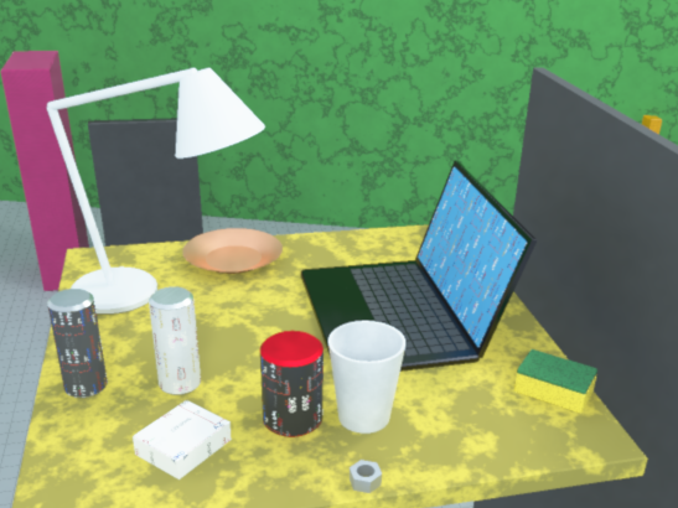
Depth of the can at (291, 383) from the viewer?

35.0 in

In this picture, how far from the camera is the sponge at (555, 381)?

38.5 in

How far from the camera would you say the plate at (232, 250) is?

53.8 in

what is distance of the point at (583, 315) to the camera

50.2 in

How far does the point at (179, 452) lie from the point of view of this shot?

34.0 in

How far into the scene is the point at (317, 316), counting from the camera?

45.7 in

